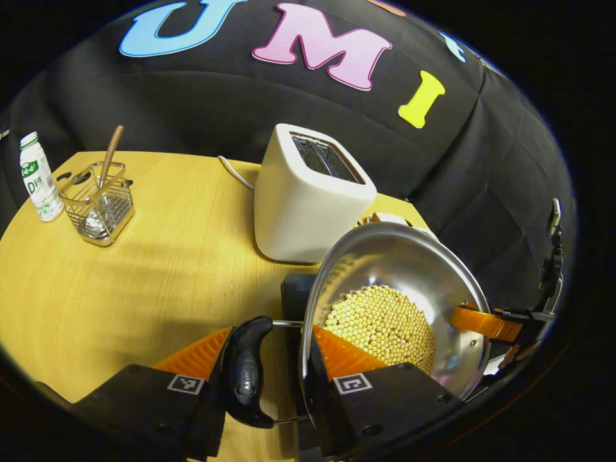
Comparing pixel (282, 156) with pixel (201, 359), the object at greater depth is pixel (282, 156).
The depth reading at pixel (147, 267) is 21.6 centimeters.
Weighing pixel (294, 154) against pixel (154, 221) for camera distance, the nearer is pixel (294, 154).
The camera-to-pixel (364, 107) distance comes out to 52.1 centimeters.
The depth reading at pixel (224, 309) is 23.0 centimeters.
